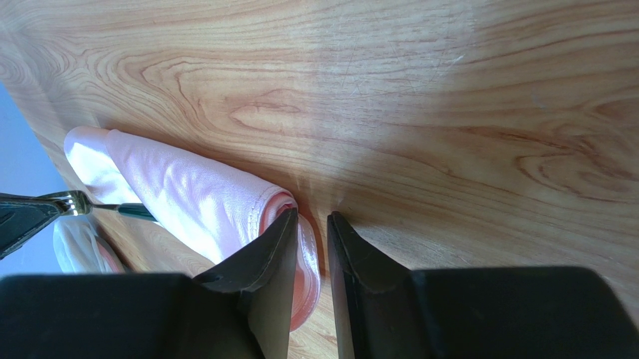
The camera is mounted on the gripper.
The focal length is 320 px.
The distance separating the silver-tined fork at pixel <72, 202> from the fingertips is 27.0 cm.
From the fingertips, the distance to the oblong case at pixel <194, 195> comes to 8.0 cm.
